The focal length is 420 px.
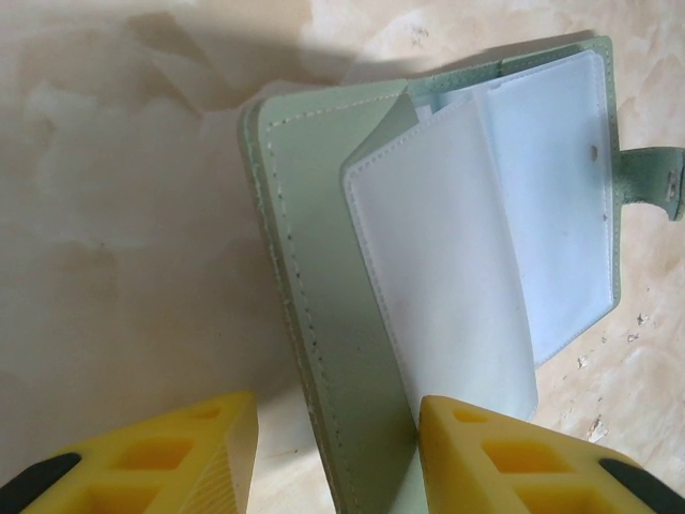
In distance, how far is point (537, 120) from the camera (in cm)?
12.4

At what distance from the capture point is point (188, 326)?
9.4 centimetres

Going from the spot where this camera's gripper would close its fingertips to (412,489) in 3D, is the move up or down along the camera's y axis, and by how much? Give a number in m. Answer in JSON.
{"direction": "down", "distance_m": 0.017}

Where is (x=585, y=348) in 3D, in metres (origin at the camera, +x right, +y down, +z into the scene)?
(0.106, 0.037, 0.176)

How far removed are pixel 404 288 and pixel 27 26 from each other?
84 millimetres

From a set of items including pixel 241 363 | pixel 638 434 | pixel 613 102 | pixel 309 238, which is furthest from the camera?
pixel 638 434

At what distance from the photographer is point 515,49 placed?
130 millimetres

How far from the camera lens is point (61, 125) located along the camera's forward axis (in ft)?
0.252

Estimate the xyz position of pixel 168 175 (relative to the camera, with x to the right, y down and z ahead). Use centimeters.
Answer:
(-3.5, -1.8, 8.7)

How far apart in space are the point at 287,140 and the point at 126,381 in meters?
0.062

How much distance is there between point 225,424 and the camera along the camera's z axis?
7.4 cm

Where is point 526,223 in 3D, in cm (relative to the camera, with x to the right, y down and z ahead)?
(5.9, -1.2, 12.9)

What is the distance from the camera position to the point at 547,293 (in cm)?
14.4

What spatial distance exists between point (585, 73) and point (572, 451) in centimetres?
12.0

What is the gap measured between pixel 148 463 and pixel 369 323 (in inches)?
1.83

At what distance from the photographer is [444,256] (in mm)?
99

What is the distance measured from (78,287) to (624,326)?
21.2cm

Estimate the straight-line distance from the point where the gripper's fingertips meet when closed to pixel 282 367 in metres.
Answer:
0.021

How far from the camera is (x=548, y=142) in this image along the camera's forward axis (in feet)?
0.423

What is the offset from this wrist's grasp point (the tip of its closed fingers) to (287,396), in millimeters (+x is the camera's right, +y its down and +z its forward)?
(-13, 1, 16)

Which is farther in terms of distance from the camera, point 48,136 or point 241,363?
point 241,363

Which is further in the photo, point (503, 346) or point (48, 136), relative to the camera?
point (503, 346)

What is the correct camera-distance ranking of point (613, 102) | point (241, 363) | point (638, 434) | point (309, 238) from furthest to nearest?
point (638, 434) → point (613, 102) → point (241, 363) → point (309, 238)

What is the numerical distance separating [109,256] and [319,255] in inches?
1.72

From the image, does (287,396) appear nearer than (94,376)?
No

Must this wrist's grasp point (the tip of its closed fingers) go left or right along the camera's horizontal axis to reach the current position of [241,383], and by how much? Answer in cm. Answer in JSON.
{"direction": "left", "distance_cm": 2.4}

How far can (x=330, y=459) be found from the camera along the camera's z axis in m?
0.080
